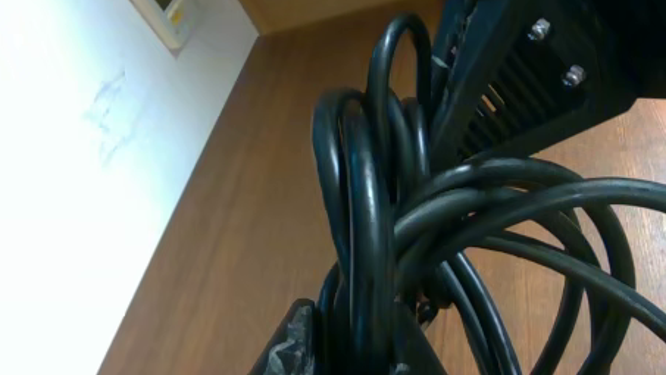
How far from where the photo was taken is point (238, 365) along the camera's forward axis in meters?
0.521

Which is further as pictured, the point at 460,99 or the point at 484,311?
the point at 460,99

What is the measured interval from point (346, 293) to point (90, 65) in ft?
2.116

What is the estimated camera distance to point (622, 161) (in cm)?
47.8

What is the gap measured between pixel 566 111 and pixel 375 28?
0.725m

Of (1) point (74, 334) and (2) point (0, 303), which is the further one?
(1) point (74, 334)

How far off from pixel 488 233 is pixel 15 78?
59.4 cm

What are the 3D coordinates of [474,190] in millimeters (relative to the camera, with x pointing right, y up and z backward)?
(32, -1, -107)

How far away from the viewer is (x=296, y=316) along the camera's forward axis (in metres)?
0.085

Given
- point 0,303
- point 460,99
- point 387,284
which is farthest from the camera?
point 0,303

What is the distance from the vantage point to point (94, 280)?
23.84 inches

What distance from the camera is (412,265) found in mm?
109

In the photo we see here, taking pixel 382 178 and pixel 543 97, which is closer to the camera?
pixel 382 178

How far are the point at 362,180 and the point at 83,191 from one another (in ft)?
1.958

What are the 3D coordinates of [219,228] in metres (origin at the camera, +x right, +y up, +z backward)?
(-0.154, -0.055, -0.667)

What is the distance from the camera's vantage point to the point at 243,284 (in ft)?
1.925

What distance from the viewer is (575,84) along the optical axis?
150 millimetres

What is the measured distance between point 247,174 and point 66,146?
0.770 ft

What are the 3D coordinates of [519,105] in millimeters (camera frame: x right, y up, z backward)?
(62, 27, -155)

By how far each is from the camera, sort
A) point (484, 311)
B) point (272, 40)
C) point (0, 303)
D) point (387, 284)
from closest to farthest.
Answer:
point (387, 284) < point (484, 311) < point (0, 303) < point (272, 40)

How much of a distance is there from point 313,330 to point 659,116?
0.551 m

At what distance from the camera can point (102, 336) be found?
607mm

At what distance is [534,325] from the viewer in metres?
0.415
